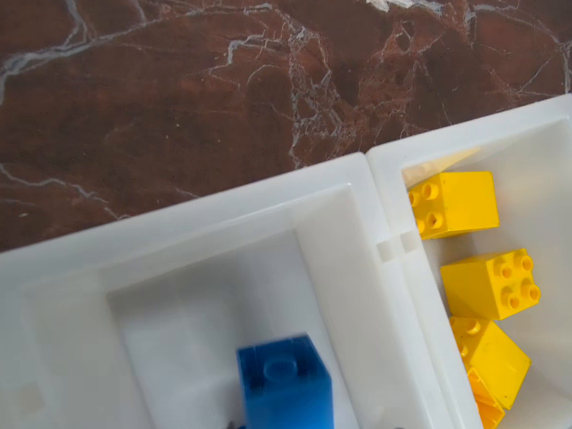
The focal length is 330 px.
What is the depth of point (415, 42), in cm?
22.8
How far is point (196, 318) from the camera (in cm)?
16.6
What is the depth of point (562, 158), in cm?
16.1
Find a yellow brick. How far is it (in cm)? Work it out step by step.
Position in the image: (489, 284)
Edges: (483, 255), (499, 319)
Size in pixels = sqrt((499 - 483)^2 + (319 - 255)^2) = 66 px
Real size: about 3.5 cm
Distance from the camera = focal length * real size / size in pixels = 330 * 3.5 / 66 = 17.5 cm
